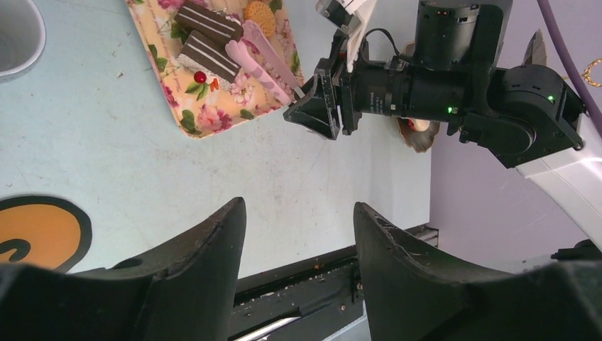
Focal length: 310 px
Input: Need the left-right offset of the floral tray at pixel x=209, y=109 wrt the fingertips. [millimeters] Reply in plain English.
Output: The left-right offset of the floral tray at pixel x=209, y=109 with respect to the end effector is 112 millimeters left.
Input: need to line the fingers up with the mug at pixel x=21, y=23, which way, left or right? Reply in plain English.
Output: With the gripper as reference, the mug at pixel x=21, y=23 sits to the left.
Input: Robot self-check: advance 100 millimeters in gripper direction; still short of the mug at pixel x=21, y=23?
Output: Yes.
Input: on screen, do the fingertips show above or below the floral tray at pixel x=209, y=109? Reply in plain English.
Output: The fingertips appear below the floral tray at pixel x=209, y=109 in the photo.
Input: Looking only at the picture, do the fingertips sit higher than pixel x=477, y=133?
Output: No.
